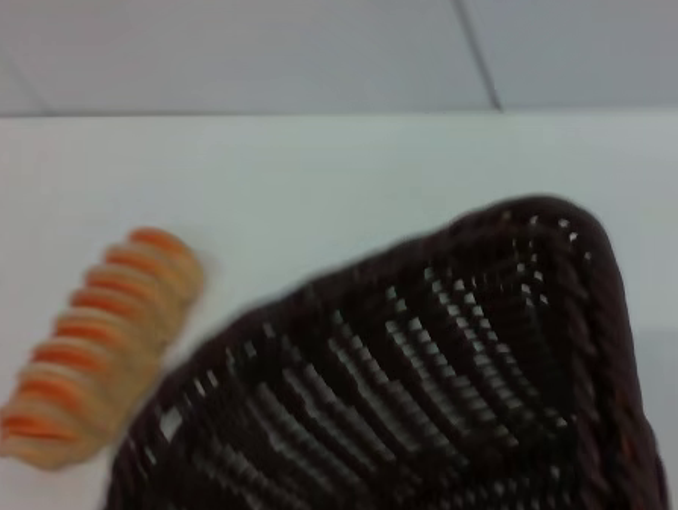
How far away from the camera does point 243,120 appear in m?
0.639

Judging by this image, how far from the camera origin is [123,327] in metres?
0.476

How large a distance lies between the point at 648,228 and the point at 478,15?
0.145 meters

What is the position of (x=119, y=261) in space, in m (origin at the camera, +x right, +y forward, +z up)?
(-0.117, 0.504, -0.004)

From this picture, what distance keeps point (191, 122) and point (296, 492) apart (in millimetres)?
364

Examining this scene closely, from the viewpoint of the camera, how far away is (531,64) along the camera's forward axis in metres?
0.489

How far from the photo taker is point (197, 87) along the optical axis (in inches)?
25.22

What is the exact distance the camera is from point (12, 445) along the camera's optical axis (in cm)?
45.5

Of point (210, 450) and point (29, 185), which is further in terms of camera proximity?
point (29, 185)

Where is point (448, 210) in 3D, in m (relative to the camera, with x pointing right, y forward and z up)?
(0.058, 0.489, 0.024)

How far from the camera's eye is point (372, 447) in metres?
0.367

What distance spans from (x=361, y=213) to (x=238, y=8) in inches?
5.81

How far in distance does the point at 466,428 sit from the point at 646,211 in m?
0.149

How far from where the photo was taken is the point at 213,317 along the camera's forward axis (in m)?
0.506

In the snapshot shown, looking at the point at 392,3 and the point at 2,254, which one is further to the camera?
the point at 2,254

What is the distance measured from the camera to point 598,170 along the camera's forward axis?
462 mm

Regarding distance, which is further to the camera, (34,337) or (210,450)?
(34,337)
